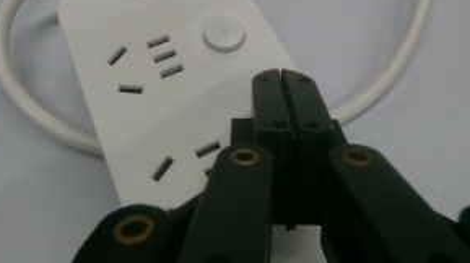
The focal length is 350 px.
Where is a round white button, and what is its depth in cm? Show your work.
Pixel: (223, 34)
Edges: (204, 34), (244, 34)
Span in the image = 244 - 204 = 40 px
Physical span ≈ 1.4 cm
Depth = focal length * physical span / span in the image = 350 * 1.4 / 40 = 12.2 cm
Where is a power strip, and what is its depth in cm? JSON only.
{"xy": [160, 73], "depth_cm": 11.7}
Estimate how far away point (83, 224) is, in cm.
12.8
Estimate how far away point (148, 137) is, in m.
0.107
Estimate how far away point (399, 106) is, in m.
0.158
